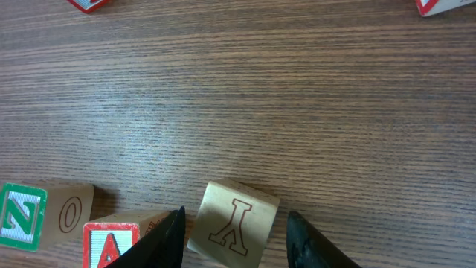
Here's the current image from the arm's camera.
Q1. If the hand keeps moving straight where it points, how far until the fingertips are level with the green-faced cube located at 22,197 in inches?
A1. 0.9

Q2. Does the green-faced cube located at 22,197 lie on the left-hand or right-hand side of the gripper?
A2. left

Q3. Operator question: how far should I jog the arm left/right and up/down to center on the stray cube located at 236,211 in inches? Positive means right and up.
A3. 0.0, 0.1

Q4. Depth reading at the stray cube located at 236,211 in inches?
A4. 3.8

